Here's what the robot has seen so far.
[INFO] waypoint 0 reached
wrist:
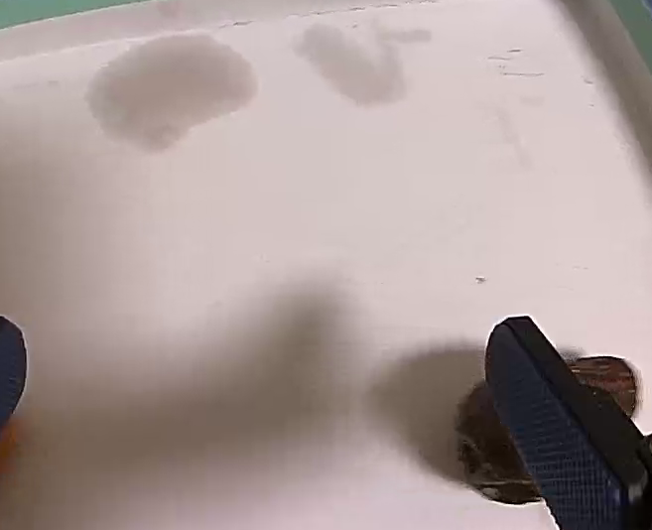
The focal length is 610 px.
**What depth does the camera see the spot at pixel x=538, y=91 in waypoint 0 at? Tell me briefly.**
I'd say 20.6 centimetres.

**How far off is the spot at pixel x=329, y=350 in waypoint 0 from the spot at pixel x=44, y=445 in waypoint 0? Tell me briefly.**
My estimate is 8.6 centimetres.

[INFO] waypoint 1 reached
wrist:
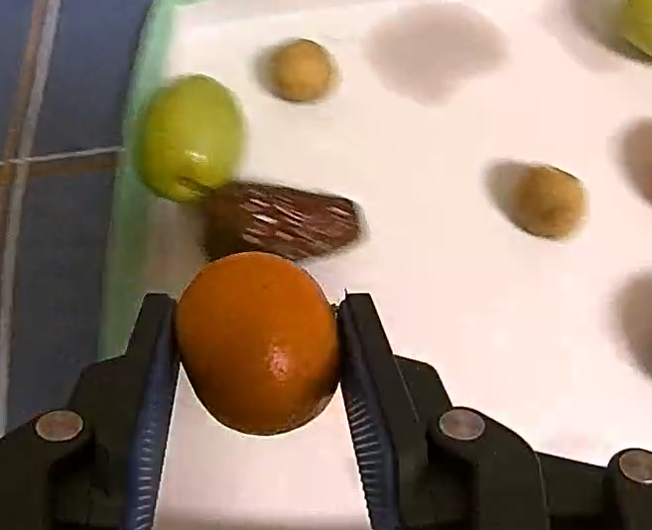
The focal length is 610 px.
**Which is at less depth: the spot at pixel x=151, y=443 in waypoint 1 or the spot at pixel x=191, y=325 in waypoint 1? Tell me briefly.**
That's the spot at pixel x=151, y=443 in waypoint 1.

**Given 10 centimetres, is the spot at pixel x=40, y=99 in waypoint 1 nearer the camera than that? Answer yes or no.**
no

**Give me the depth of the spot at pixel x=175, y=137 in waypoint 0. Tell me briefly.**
Maybe 19.4 centimetres.

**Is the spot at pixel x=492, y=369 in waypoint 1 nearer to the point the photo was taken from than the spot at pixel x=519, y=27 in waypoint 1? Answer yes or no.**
yes

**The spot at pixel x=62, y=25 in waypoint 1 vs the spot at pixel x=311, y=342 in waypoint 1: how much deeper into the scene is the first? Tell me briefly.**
Estimated 16.6 centimetres.

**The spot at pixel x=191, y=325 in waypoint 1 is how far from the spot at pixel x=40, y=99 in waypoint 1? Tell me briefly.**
Around 21.1 centimetres, point to point.

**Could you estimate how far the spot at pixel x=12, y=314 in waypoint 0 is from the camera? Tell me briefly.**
17.0 centimetres.

